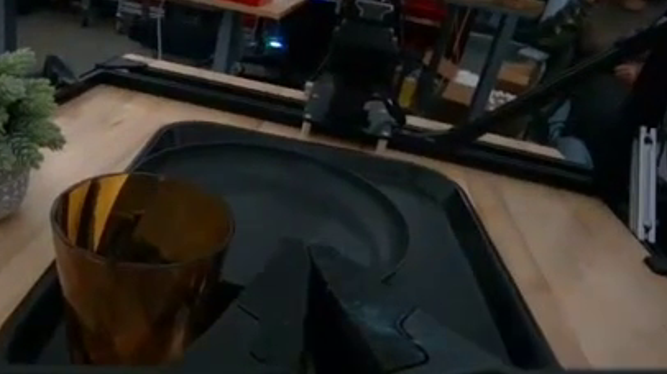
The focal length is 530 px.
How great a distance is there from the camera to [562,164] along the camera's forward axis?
32.31 inches

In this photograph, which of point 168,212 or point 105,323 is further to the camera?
point 168,212

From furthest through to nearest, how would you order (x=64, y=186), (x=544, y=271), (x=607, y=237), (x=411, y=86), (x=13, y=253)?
(x=411, y=86) > (x=607, y=237) > (x=544, y=271) > (x=64, y=186) > (x=13, y=253)

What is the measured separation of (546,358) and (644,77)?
485mm

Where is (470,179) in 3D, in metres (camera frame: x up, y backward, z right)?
(0.010, -0.735, 0.179)

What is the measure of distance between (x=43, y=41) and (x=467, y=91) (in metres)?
3.042

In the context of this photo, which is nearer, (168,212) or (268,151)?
(168,212)

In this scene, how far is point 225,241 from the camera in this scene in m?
0.260

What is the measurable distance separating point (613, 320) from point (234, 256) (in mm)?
341

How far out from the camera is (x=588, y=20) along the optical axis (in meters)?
2.384

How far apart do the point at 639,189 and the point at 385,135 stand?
0.324m

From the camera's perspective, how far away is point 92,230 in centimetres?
27.2

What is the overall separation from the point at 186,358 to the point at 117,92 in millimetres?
751

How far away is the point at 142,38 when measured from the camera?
2809mm

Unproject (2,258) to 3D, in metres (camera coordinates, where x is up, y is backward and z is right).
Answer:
(-0.054, -0.368, -0.246)

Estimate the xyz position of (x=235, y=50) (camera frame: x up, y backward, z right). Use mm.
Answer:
(660, -2515, -475)

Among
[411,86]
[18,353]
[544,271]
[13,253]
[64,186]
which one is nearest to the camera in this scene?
[18,353]

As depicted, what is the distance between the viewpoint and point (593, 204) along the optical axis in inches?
29.75

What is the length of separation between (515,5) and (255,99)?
5.878 ft

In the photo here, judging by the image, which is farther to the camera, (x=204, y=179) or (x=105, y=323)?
(x=204, y=179)

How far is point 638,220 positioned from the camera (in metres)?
0.703

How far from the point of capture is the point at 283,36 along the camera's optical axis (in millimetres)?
3652

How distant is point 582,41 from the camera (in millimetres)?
2392
